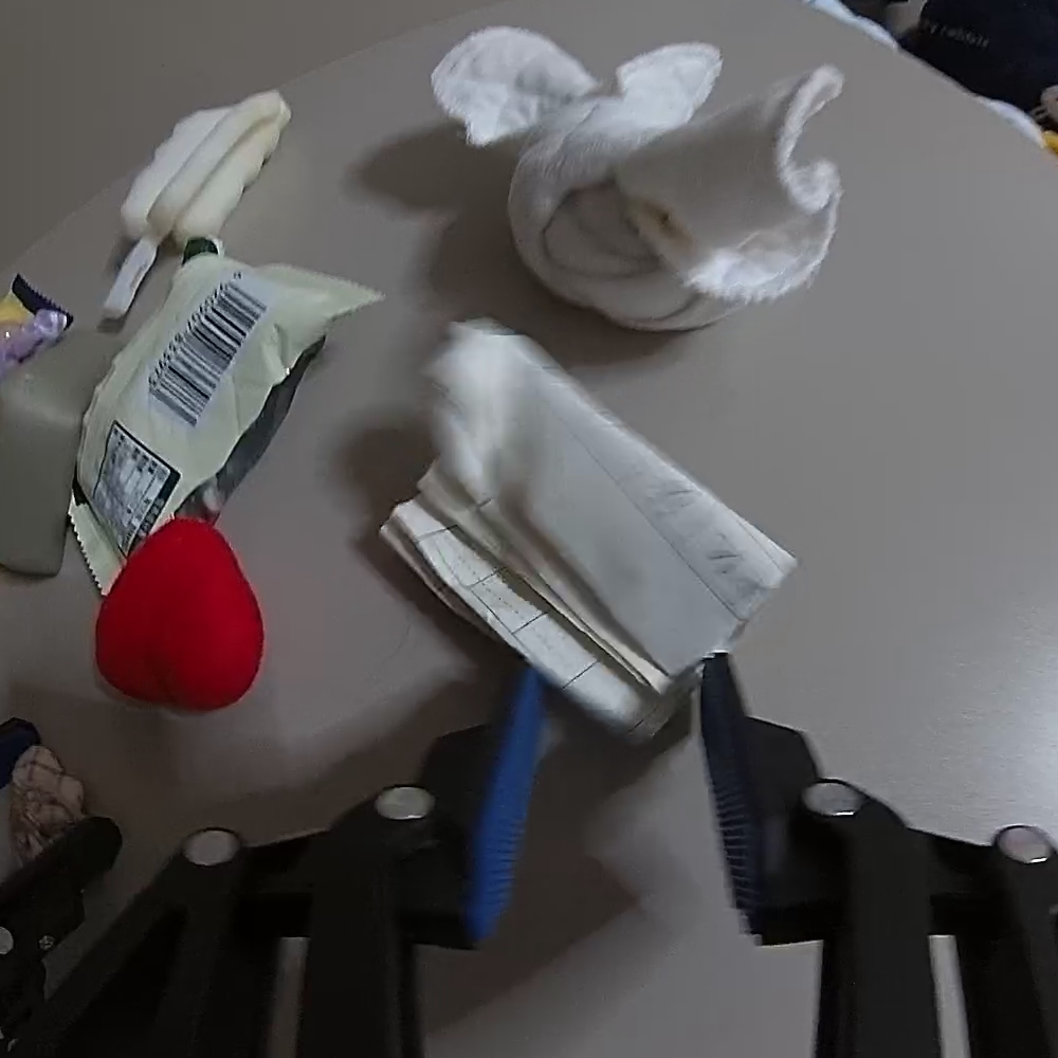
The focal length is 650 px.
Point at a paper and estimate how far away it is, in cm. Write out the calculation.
Pixel: (544, 524)
Endpoints: (479, 623), (633, 435)
Span in the image = sqrt((633 - 479)^2 + (623 - 435)^2) = 243 px
Physical span: about 4.8 cm
Depth = focal length * physical span / span in the image = 650 * 4.8 / 243 = 12.8 cm
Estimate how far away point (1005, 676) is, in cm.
12.9
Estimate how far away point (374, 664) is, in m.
0.135
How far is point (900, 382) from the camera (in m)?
0.162
